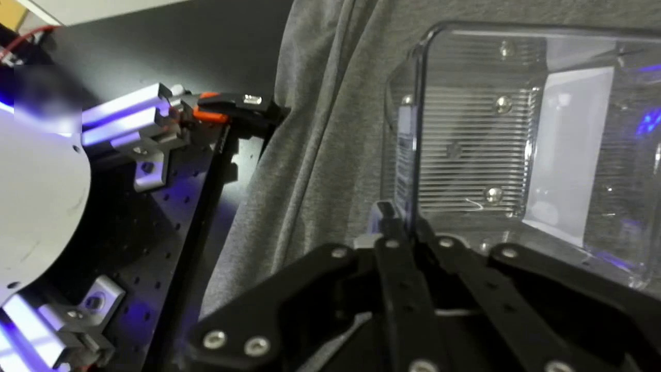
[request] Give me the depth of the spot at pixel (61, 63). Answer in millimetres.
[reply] 538 millimetres.
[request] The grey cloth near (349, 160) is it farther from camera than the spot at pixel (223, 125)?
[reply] No.
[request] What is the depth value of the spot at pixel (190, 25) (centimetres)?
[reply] 46.0 centimetres.
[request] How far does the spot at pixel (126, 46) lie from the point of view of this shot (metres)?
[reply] 0.493 metres.
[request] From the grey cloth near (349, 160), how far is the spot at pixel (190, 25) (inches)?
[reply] 11.8 inches.
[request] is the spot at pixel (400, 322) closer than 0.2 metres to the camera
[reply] Yes.
